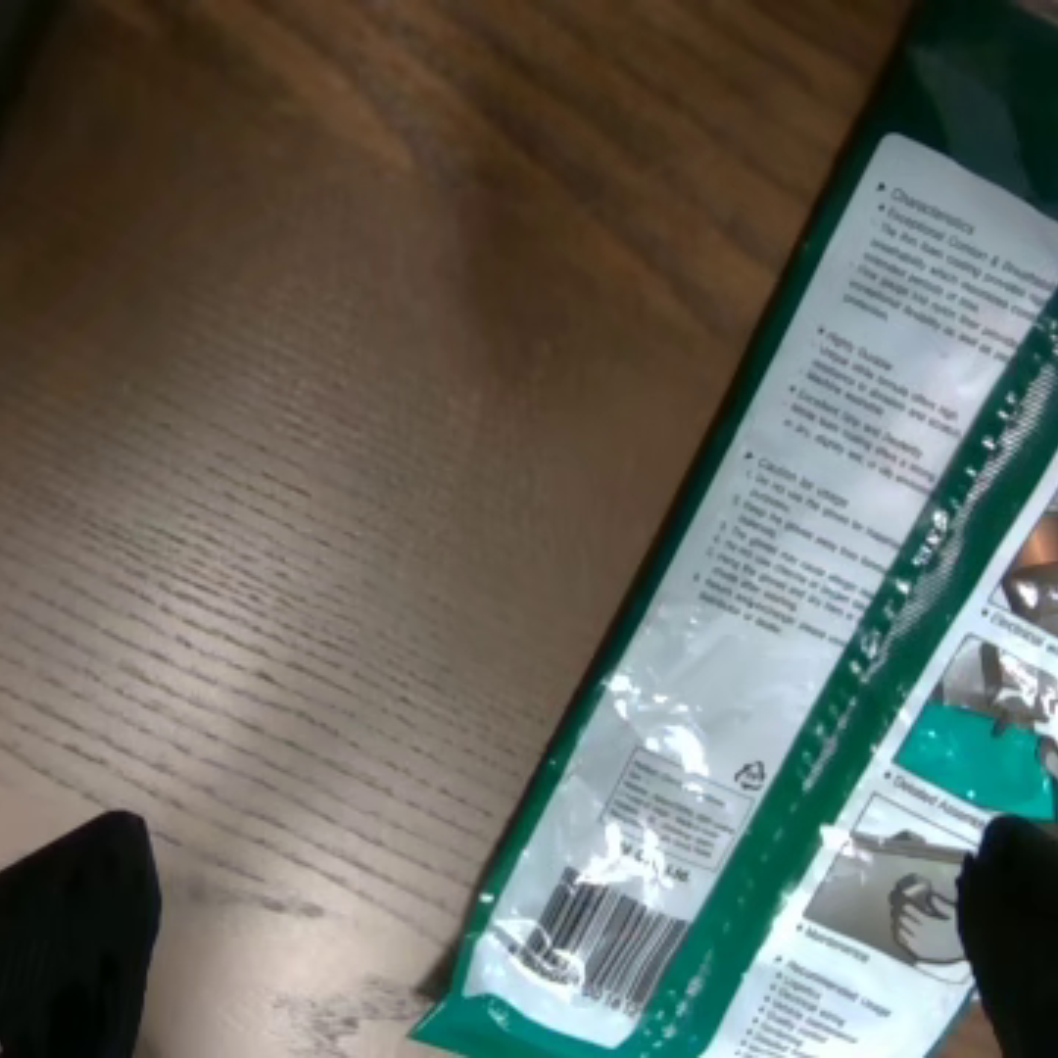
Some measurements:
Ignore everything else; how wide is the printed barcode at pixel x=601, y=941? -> about 4 cm
